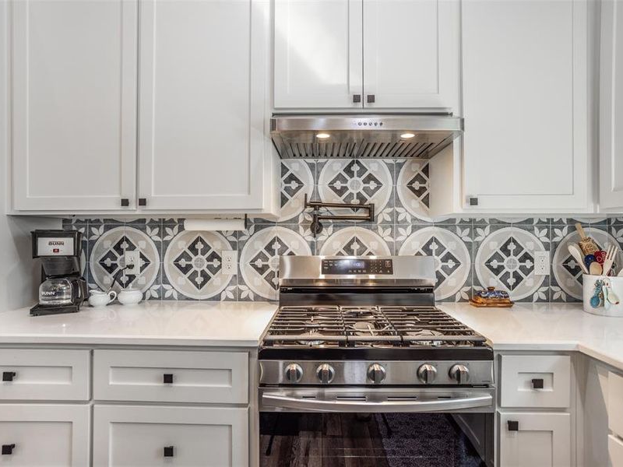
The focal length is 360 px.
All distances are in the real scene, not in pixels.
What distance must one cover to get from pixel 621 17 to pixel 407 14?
0.83 meters

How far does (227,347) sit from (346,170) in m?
1.09

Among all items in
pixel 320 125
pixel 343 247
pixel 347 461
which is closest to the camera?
pixel 347 461

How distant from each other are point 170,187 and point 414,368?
1.22m

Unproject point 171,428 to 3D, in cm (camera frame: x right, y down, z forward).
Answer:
(-49, 68, 127)

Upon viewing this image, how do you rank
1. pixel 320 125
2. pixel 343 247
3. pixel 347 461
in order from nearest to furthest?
pixel 347 461, pixel 320 125, pixel 343 247

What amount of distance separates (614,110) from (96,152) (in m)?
2.18

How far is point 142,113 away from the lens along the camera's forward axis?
5.22 ft

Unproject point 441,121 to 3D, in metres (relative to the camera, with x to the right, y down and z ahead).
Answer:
(0.51, -0.44, 1.44)

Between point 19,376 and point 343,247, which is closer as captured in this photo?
point 19,376

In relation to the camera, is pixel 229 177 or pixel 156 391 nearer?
pixel 156 391

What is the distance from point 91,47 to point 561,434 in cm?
238

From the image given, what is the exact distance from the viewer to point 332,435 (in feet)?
3.88

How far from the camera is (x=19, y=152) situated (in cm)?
162

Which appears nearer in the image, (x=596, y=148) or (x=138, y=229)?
(x=596, y=148)

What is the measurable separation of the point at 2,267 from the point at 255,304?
1.16 meters

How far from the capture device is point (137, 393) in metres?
1.27

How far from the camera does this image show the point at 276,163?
1745 mm

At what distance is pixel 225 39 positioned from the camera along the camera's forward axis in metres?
1.58

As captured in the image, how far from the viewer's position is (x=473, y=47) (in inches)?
61.4

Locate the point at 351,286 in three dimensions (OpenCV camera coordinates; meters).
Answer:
(0.20, 0.26, 1.81)

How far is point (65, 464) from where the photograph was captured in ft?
4.22

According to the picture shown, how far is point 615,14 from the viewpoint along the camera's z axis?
1.48 metres
